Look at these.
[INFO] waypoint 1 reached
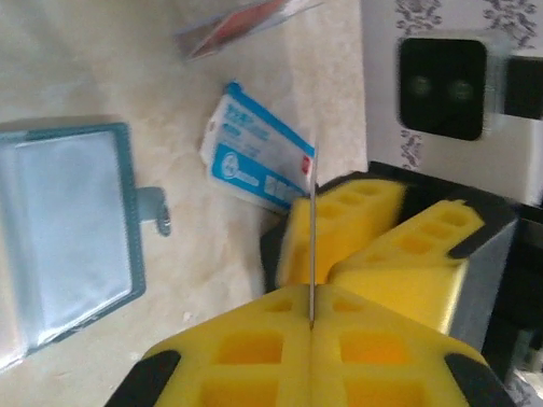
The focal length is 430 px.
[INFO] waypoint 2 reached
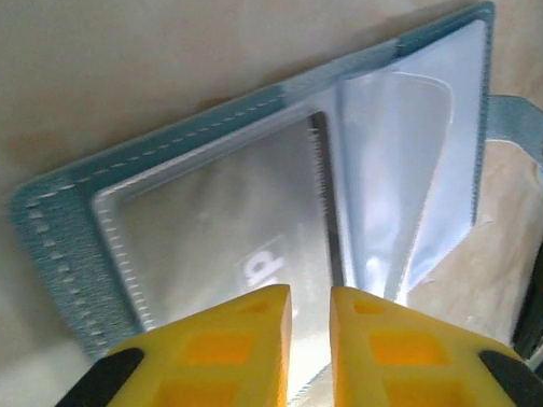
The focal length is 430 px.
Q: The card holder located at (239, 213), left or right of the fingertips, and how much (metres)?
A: 0.017 m to the left
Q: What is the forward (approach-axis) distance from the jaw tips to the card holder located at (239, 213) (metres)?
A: 0.014 m
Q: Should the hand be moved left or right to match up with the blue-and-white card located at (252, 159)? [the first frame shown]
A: left
